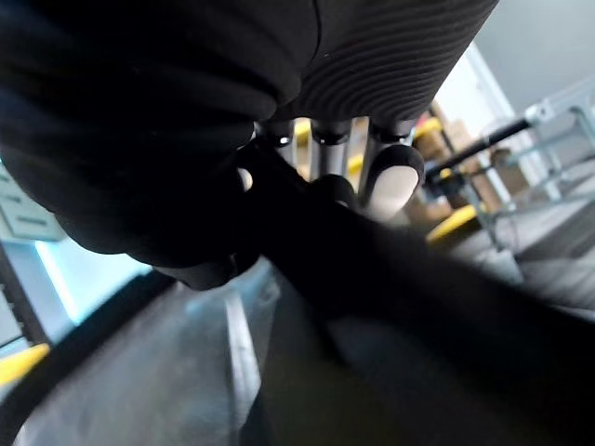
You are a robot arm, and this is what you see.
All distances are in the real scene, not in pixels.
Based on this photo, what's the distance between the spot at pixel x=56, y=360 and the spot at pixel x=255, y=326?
9.3 cm

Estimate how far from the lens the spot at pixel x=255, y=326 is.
8.9 cm

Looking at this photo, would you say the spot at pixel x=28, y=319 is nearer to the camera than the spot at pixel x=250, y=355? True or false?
False

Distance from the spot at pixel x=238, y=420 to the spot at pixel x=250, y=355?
2.1 cm

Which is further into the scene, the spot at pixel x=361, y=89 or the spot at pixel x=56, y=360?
The spot at pixel x=56, y=360

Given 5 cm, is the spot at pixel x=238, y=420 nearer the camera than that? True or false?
False

